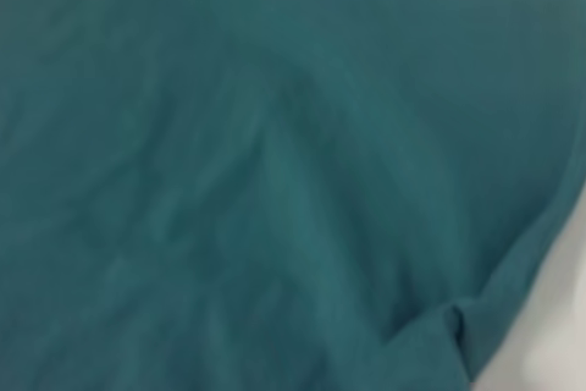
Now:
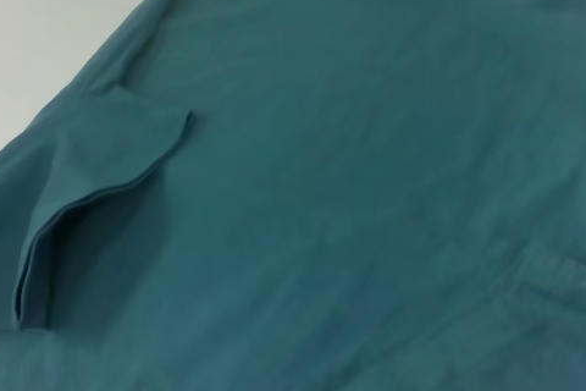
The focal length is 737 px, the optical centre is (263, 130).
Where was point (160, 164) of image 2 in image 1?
out of view
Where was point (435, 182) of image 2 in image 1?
[103, 182]
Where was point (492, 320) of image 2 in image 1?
[177, 349]
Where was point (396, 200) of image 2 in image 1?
[54, 213]
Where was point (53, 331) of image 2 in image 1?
out of view
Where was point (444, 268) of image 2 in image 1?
[117, 291]
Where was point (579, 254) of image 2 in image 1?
[273, 243]
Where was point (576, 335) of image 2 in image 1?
[277, 346]
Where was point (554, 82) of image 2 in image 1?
[235, 48]
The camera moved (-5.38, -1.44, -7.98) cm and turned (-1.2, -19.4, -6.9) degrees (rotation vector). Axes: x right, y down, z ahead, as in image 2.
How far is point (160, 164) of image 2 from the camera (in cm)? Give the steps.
Same point in image 1: out of view, so can't triangulate
Depth ≈ 46.9 cm
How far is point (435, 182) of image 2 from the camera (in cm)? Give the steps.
Same point in image 1: (103, 182)
Lens distortion: small
Corrected for the turn = (103, 182) rotated by (1.2, 19.4, 6.9) degrees = (351, 161)
Disparity in x = 351 − 435 = -84 px
Pixels from centre = 351 − 263 = 88 px
Depth = (focal length × move right − pixels from centre × move ahead) ÷ disparity = (737 × (-5.38) − 88 × (-7.98)) ÷ (-84) = (-3965.06 − (-702.24)) ÷ (-84) = -3262.82 ÷ (-84) = 38.8 cm
